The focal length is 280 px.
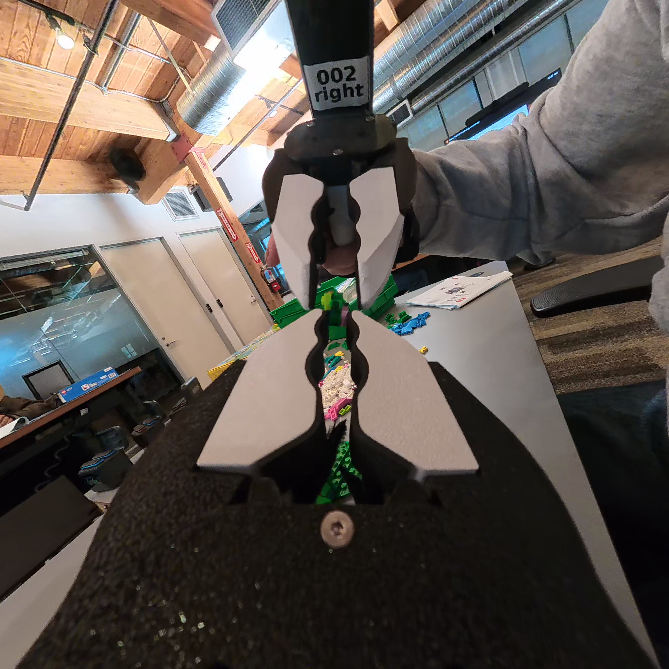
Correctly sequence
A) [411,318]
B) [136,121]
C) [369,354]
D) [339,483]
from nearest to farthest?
[369,354] → [339,483] → [411,318] → [136,121]

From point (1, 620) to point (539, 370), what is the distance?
609mm

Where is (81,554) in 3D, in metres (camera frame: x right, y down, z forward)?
(-0.311, 0.270, 0.345)

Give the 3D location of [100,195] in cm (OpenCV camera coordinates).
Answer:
(-313.6, -186.4, 376.8)

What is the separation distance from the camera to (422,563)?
4.5 cm

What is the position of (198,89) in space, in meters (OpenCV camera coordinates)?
(-1.213, -2.180, 2.496)

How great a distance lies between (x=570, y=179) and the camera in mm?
257

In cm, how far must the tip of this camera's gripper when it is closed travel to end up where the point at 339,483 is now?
16.9

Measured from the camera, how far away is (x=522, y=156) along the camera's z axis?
274mm

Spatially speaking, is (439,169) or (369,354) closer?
(369,354)

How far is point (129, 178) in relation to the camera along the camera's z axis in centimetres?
383.6

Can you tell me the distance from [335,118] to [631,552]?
1.394 ft

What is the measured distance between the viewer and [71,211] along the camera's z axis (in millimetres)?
3450

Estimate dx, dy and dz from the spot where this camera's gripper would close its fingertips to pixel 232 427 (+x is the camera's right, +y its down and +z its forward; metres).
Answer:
(-0.027, 0.033, -0.072)

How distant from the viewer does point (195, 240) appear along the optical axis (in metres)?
4.834

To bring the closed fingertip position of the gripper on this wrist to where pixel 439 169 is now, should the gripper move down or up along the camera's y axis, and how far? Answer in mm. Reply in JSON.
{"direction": "up", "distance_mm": 146}

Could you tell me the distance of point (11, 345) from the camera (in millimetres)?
2825

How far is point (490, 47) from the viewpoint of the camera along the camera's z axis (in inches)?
174.91

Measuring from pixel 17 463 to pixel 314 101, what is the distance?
177.7cm

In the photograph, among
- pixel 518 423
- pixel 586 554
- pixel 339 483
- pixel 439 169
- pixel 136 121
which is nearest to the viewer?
pixel 586 554

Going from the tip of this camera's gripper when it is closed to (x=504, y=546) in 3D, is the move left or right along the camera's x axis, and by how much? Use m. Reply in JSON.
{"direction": "right", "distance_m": 0.029}

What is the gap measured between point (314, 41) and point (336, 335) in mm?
538

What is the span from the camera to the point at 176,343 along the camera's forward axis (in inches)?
162.32

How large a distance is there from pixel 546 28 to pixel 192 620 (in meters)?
7.394

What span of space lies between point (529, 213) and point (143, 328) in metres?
4.521

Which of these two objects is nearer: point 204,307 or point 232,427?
point 232,427

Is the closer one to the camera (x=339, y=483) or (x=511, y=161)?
(x=339, y=483)
